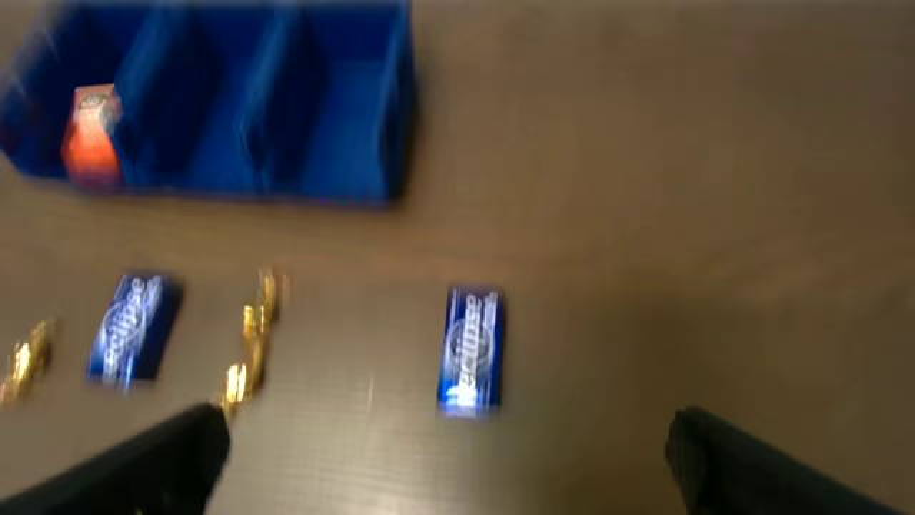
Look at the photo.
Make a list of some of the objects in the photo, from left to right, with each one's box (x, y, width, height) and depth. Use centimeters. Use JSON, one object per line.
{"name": "gold wrapped candy", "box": [0, 320, 56, 86], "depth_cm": 34.3}
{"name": "blue compartment tray", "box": [0, 1, 416, 204], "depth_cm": 40.0}
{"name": "blue candy packet", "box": [87, 273, 95, 113], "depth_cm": 31.9}
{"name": "gold wrapped candy", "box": [217, 269, 62, 149], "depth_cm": 32.6}
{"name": "blue candy packet", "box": [437, 288, 68, 130], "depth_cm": 29.4}

